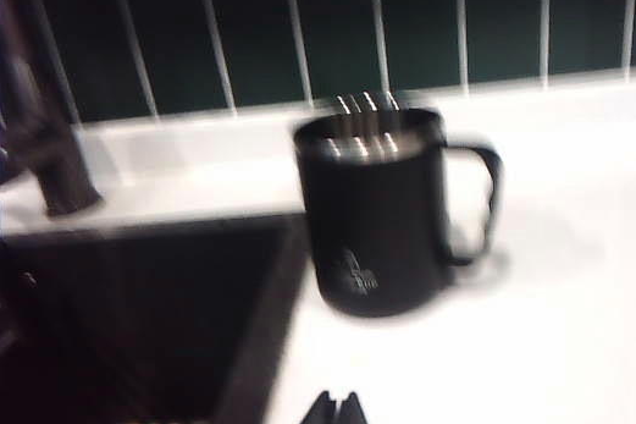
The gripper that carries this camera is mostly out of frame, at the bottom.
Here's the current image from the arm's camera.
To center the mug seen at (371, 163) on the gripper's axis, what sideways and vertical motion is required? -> You'd move 0.7 cm to the left and 4.5 cm down.
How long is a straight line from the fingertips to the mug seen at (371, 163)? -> That's about 18.3 cm.
